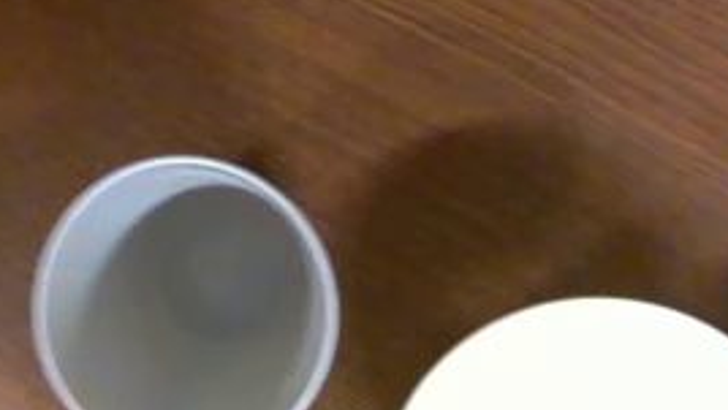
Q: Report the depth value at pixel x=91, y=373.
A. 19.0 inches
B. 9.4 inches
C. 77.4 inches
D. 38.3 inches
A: B
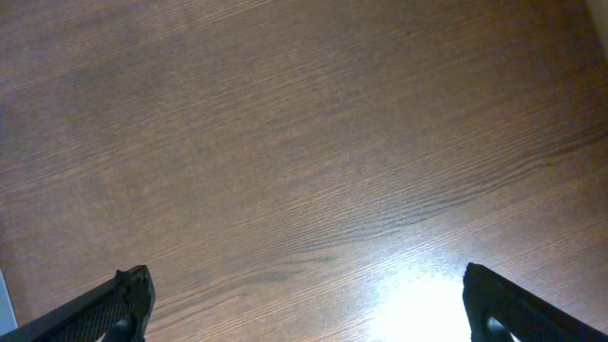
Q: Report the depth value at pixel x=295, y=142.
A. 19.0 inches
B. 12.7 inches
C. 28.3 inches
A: B
